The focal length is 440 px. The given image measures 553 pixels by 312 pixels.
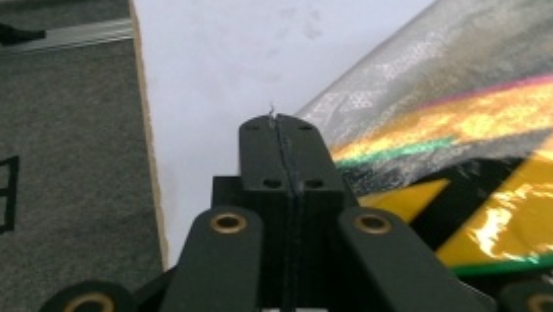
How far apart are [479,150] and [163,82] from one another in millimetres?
210

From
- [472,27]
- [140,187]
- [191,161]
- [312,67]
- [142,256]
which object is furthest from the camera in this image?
[140,187]

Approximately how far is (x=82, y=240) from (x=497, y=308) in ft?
3.01

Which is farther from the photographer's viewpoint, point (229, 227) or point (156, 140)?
point (156, 140)

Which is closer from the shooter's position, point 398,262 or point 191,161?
point 398,262

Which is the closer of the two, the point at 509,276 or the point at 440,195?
the point at 509,276

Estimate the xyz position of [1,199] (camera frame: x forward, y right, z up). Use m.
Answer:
(0.904, -0.600, -0.096)

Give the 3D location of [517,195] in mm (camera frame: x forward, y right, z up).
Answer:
(109, 55, -9)

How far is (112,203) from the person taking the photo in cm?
91.2

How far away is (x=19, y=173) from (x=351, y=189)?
3.415 feet

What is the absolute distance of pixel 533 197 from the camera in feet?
0.35

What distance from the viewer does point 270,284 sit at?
83 millimetres

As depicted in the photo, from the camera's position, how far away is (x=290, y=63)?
0.30 metres

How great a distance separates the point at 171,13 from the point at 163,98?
9.0 centimetres

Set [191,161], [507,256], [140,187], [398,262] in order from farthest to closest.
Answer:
[140,187], [191,161], [507,256], [398,262]

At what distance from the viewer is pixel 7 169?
94.8 cm

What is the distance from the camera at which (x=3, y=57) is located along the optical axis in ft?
3.79

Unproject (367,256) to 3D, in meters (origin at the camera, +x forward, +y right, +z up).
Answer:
(0.067, 0.013, -0.014)

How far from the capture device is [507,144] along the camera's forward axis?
0.12 meters

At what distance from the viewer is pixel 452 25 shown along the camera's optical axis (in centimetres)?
13.7

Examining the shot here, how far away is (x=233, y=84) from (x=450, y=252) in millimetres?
207

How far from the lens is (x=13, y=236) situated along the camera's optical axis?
0.86 meters

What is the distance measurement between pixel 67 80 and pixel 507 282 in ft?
4.02
